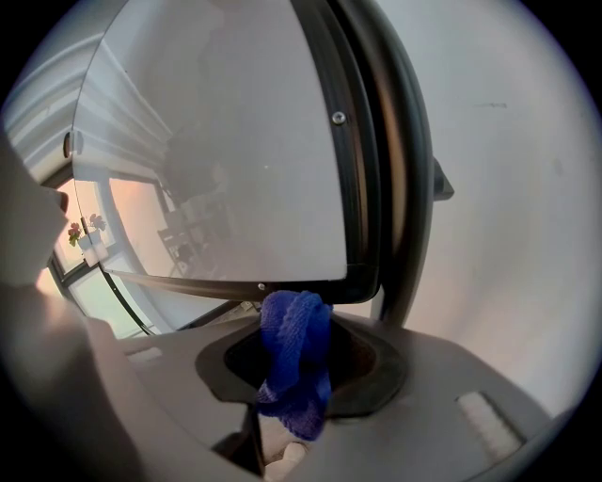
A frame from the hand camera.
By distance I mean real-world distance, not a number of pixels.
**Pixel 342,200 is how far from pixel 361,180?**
Around 13 mm.

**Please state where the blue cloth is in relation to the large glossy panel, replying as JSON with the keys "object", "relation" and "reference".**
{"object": "blue cloth", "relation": "under", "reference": "large glossy panel"}

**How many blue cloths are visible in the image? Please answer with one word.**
One

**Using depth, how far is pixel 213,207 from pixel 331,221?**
Around 73 mm.

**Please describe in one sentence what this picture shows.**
A fisheye view shows a bunched blue cloth in front of a glossy, dark-edged panel, with pale walls and a bright window area in the background.

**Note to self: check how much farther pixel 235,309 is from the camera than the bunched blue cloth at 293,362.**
Around 1186 mm.

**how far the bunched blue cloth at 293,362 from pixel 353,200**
Around 89 mm.

